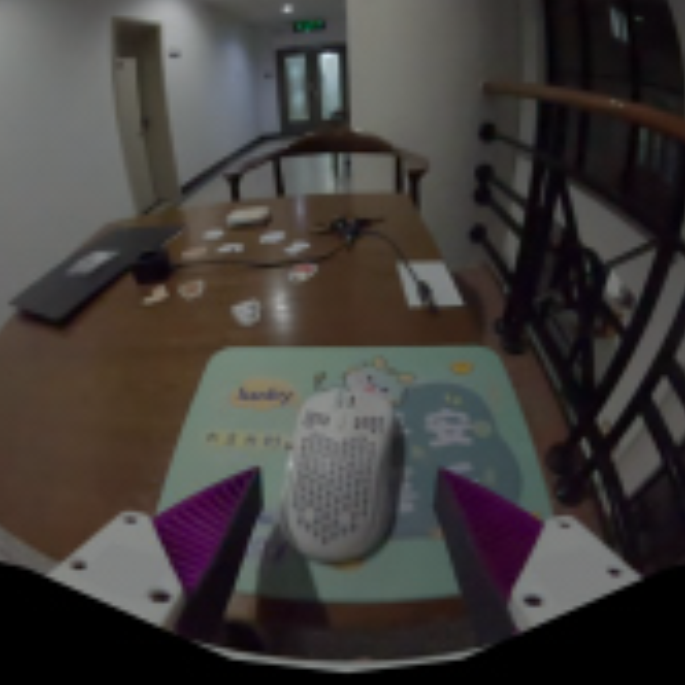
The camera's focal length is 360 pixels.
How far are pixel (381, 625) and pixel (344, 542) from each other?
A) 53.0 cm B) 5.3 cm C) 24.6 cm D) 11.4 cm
B)

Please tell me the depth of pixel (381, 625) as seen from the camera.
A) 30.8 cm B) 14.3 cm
B)

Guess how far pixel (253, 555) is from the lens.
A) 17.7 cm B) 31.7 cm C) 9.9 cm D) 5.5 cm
A)

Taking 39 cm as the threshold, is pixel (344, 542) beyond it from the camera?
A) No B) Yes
A)

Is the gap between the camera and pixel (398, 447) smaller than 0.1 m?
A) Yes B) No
B)

